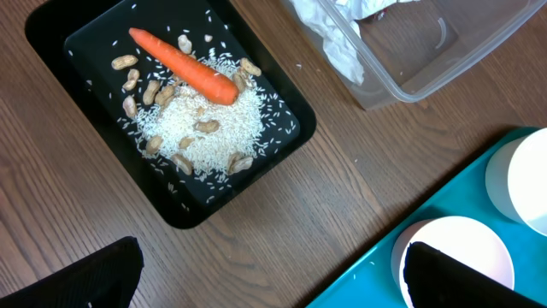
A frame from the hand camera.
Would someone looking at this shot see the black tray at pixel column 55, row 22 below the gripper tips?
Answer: no
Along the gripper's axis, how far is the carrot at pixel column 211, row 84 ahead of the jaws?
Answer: 0.219 meters
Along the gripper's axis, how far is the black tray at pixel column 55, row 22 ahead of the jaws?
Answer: 0.255 meters
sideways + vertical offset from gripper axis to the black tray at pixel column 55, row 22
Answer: left: 0.234 meters and up: 0.069 meters
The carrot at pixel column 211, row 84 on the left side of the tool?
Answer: yes
